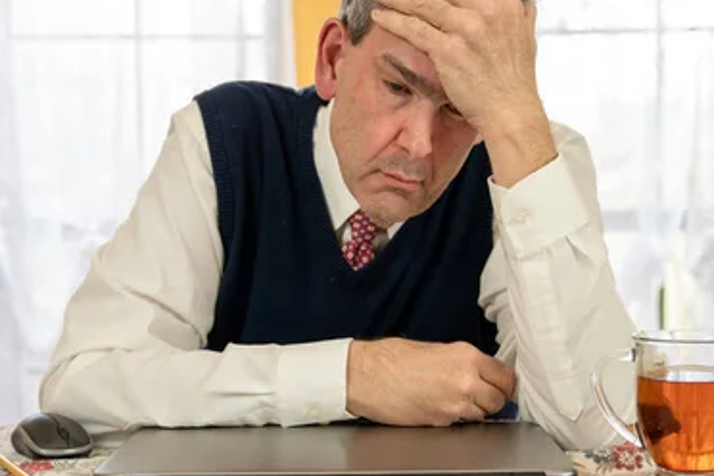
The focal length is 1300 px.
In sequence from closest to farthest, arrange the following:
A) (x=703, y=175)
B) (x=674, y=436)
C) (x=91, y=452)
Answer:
1. (x=674, y=436)
2. (x=91, y=452)
3. (x=703, y=175)

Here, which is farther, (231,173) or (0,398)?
(0,398)

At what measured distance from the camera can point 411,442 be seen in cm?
116

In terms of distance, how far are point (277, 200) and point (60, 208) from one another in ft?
4.59

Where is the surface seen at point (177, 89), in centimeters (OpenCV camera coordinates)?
(-41, -34, 302)

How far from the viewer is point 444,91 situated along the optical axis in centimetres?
150

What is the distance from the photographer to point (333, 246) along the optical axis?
175cm

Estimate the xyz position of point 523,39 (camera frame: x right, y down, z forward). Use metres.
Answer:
(0.18, -0.22, 1.45)

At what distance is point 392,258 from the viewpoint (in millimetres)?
1763

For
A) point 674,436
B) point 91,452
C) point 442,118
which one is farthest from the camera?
point 442,118

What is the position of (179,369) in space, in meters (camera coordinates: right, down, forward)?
(-0.19, 0.14, 1.39)

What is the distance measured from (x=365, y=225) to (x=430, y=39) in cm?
38

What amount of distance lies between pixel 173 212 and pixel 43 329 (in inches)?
57.9

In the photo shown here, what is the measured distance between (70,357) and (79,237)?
1.58 meters

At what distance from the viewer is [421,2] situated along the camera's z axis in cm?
148

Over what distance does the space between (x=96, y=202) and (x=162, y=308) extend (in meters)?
1.44

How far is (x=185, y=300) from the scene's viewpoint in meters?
1.66

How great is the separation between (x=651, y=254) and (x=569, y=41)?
52 centimetres

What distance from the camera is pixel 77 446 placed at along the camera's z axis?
123cm

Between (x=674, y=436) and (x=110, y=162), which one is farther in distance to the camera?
(x=110, y=162)

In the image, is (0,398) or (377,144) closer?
(377,144)

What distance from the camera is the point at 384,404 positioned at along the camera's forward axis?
4.33 feet

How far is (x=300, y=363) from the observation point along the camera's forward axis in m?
1.35
